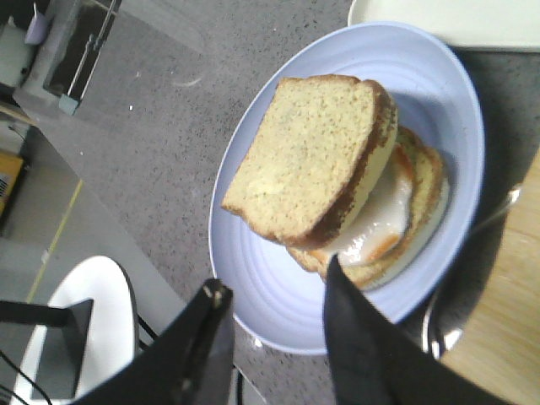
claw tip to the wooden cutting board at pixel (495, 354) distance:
5 inches
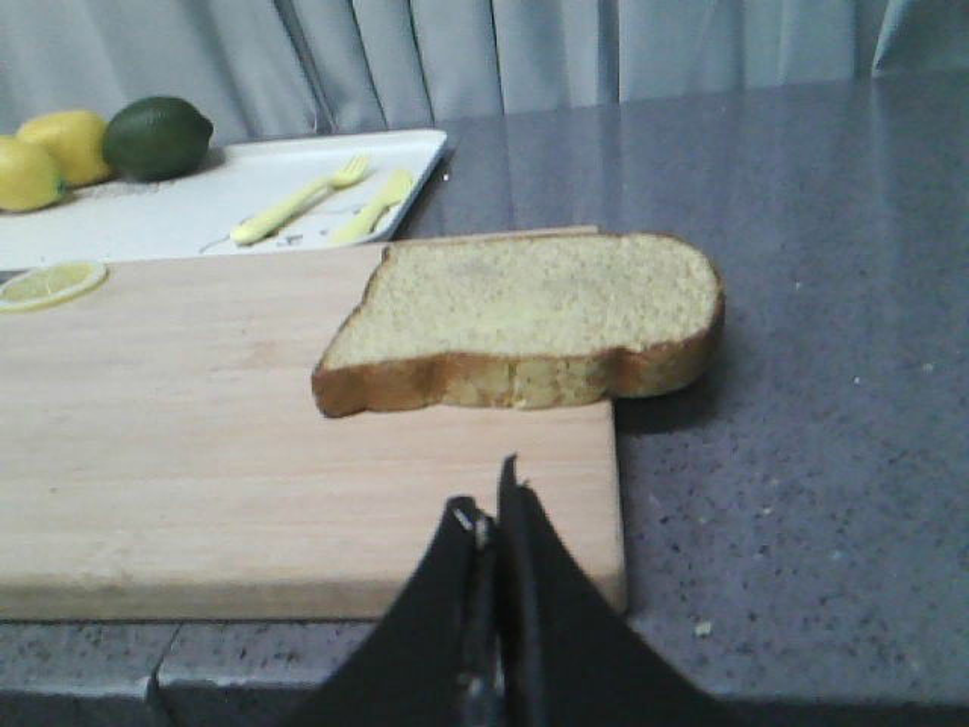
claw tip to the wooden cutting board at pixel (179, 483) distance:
6 inches
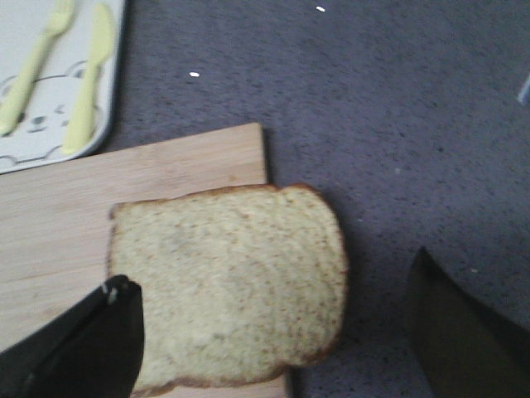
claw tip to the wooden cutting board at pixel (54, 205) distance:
9 inches
